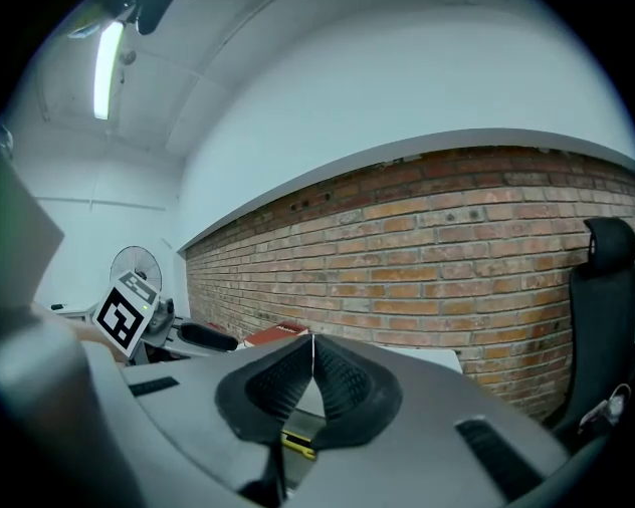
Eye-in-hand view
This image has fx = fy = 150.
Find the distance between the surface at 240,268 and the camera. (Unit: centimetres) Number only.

95.8

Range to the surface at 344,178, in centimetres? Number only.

57.9

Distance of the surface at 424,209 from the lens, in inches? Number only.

16.8

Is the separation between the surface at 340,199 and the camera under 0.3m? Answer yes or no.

no

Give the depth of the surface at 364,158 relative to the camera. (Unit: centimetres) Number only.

43.8

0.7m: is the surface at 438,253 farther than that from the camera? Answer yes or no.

no

